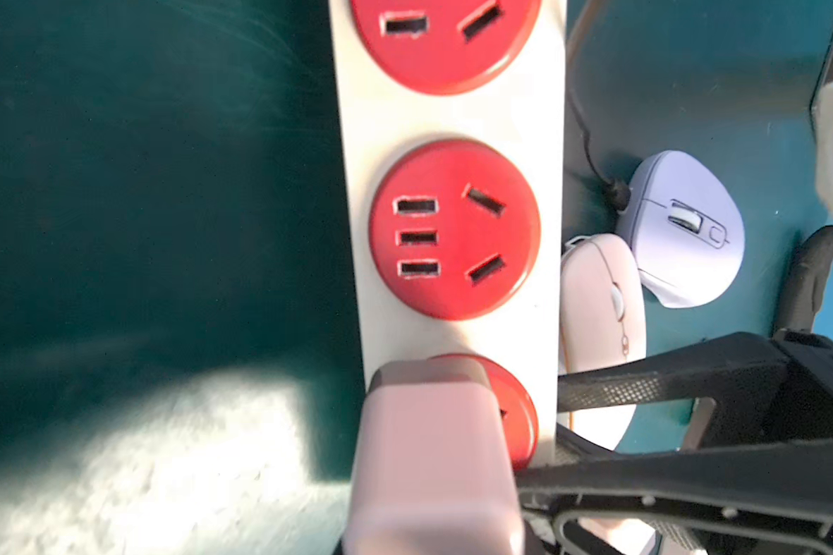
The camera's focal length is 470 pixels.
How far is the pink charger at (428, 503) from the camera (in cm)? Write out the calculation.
Real size ≈ 2.3 cm
Edge pixels: (350, 503), (518, 503)
Size in the image = 518 - 350 = 168 px
Depth = focal length · real size / size in the image = 470 · 2.3 / 168 = 6.4 cm
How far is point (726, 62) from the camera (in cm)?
27.0
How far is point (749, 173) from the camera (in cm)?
32.9
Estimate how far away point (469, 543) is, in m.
0.063
